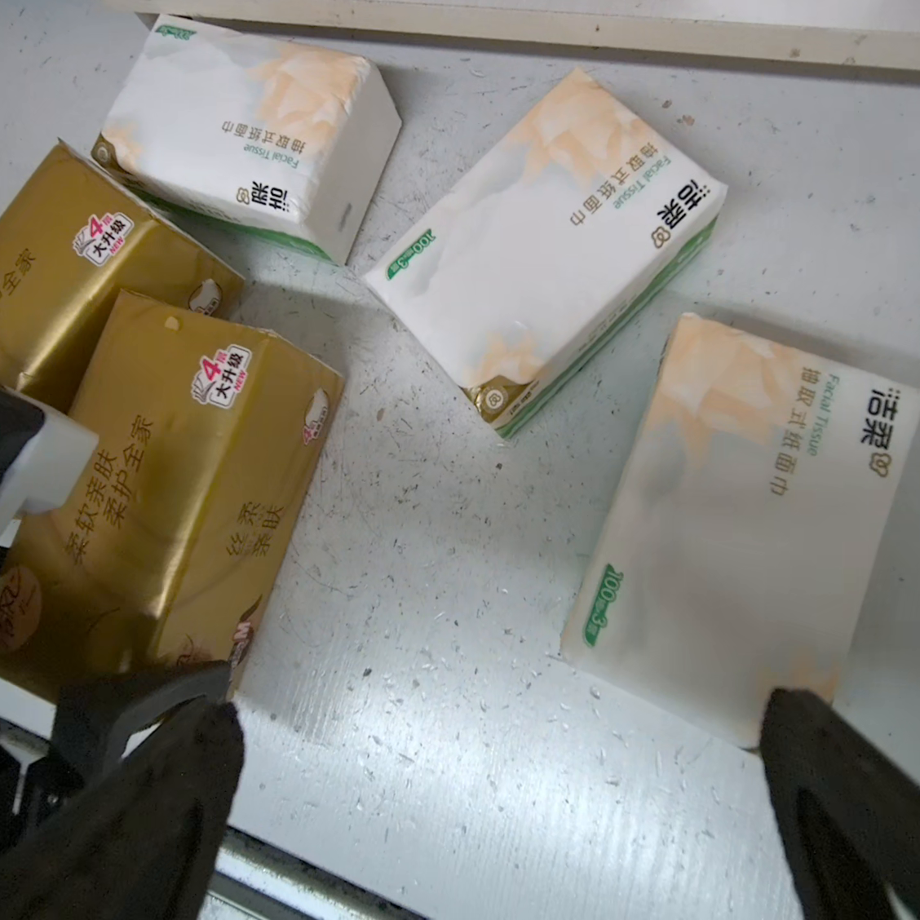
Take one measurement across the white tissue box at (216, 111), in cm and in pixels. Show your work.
True size ~ 14.3 cm
Edges: (126, 78), (381, 172)
Size in the image = sqrt((381 - 126)**2 + (172 - 78)**2) = 272 px
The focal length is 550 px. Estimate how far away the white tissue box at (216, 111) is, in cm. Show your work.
Depth = focal length * true size / size in the image = 550 * 14.3 / 272 = 28.9 cm
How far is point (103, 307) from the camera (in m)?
0.255
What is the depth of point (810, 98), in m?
0.288
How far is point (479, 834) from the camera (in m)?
0.239
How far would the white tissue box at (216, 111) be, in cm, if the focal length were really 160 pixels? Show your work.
Depth = focal length * true size / size in the image = 160 * 14.3 / 272 = 8.4 cm
